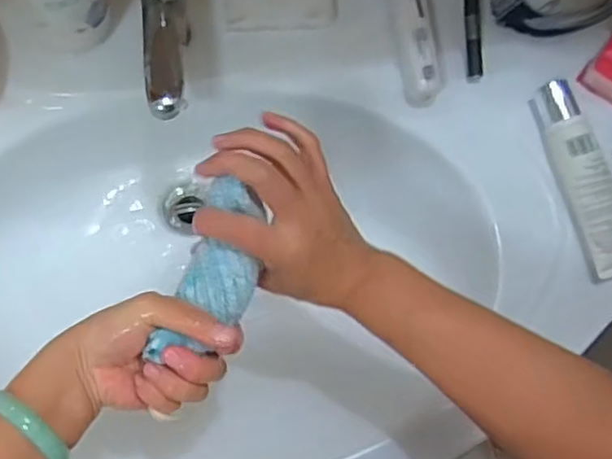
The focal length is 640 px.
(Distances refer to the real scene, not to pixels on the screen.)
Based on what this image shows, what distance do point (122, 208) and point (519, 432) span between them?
17.58 inches

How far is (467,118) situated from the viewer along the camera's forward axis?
2.153ft

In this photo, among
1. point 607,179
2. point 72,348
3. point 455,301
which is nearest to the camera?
point 72,348

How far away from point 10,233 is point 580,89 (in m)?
0.572

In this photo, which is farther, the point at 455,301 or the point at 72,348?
the point at 455,301

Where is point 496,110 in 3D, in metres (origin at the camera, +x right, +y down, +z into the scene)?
(0.173, -0.111, 0.655)

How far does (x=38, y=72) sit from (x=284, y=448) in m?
0.448

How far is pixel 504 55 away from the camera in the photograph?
2.166 feet

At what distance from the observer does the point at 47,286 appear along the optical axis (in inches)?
24.81

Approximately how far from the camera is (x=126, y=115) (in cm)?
66.6

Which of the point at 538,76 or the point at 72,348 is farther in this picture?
the point at 538,76

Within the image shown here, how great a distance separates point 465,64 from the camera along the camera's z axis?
0.659 m

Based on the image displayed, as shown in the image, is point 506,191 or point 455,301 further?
point 506,191

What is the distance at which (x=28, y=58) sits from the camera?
0.617 meters

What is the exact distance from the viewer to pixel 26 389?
37.1 cm

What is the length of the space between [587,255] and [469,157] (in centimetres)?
13.5

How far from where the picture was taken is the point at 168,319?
15.49 inches

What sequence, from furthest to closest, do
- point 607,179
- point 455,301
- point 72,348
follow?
point 607,179 → point 455,301 → point 72,348

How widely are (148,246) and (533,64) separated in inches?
16.53

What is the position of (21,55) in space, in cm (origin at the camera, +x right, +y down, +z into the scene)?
(-28.7, -17.6, 61.4)

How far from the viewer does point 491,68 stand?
0.658m

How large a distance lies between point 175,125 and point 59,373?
366 millimetres

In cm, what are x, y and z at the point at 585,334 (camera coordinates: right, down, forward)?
(24.3, 9.7, 62.3)
